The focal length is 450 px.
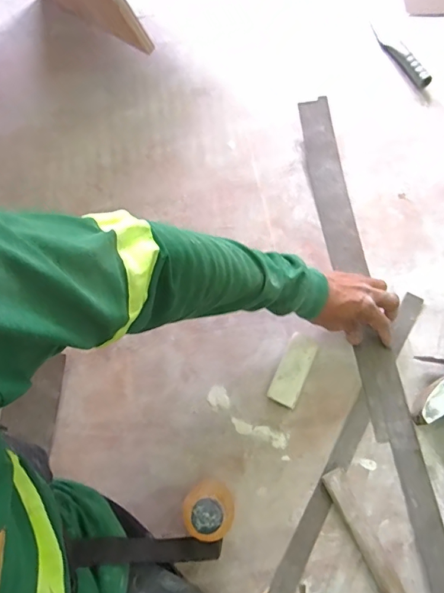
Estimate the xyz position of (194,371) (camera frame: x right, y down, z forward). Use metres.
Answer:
(-0.041, 0.109, 0.648)

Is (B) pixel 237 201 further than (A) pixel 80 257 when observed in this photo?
Yes

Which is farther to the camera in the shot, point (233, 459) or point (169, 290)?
point (233, 459)

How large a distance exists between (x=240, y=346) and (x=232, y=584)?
30.3 centimetres

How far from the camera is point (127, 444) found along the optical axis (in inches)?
23.97

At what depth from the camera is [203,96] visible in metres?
0.837

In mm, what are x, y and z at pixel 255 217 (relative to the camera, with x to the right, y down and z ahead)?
(56, -132, 746)

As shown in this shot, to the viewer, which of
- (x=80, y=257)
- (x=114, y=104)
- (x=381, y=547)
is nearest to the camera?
(x=80, y=257)

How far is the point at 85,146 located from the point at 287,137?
1.191 ft

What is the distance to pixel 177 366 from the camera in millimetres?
649

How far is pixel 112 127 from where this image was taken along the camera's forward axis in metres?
0.814

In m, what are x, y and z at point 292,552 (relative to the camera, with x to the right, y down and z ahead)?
(0.088, 0.322, 0.559)

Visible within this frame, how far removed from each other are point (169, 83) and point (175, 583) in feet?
2.586

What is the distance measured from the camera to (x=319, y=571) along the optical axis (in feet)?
1.805

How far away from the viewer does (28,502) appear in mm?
340

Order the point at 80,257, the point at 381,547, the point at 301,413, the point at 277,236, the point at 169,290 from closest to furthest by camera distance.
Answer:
the point at 80,257
the point at 169,290
the point at 381,547
the point at 301,413
the point at 277,236

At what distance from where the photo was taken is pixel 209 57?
2.842 ft

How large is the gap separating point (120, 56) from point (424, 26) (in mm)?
593

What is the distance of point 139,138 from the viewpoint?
0.799 m

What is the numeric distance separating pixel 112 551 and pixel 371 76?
2.816 ft

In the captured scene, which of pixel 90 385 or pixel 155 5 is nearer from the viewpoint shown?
pixel 90 385

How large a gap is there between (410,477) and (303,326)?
9.59 inches

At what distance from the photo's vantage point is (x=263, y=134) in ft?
2.616
